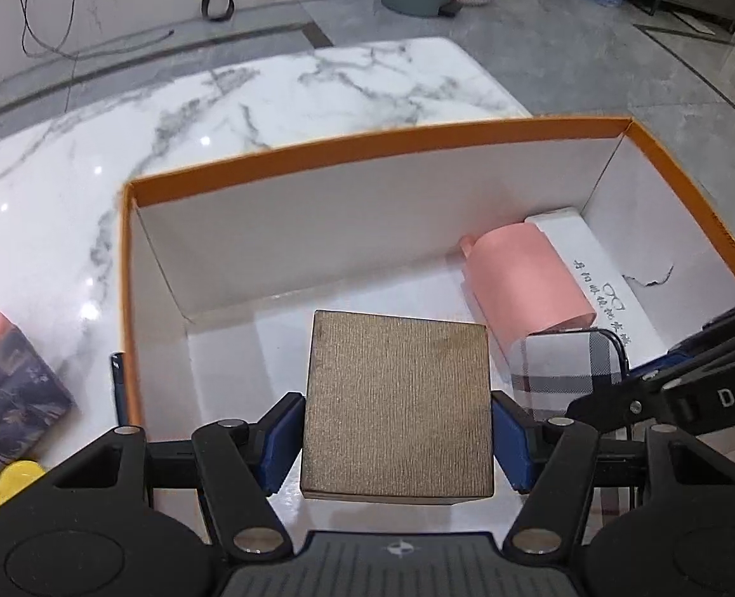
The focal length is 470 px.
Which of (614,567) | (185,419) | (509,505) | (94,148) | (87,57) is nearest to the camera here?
(614,567)

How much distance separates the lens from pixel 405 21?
1399mm

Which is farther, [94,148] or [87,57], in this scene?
[87,57]

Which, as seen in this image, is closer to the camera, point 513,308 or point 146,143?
point 513,308

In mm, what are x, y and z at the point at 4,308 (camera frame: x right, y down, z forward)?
(-267, 8, 273)

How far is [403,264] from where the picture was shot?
0.312 metres

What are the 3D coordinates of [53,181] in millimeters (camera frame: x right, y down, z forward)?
(-279, -100, 343)

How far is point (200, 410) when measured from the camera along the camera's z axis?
25.2 cm

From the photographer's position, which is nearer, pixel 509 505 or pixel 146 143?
pixel 509 505

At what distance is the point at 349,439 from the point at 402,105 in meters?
0.373

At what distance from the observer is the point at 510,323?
0.826 feet

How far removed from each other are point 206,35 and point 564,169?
55.15 inches

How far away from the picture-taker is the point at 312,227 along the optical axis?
25.2 cm

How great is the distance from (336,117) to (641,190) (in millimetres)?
267

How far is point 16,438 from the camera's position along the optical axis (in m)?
0.204

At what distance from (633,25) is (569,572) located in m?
2.539

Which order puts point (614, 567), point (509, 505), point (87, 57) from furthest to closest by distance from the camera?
point (87, 57) → point (509, 505) → point (614, 567)

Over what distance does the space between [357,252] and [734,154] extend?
65.21 inches

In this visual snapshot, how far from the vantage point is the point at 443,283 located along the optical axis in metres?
0.313

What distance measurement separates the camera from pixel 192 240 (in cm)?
22.8

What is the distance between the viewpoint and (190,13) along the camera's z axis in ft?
4.270

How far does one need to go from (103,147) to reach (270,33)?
114.9 centimetres

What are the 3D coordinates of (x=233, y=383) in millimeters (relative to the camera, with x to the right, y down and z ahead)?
(-78, 49, 264)
